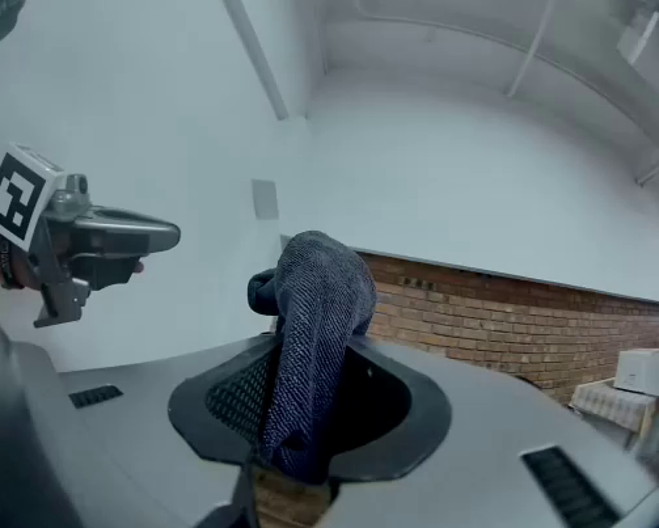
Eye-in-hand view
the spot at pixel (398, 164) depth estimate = 1.21 m
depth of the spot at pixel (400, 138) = 1.26 m
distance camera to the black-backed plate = no black-backed plate visible
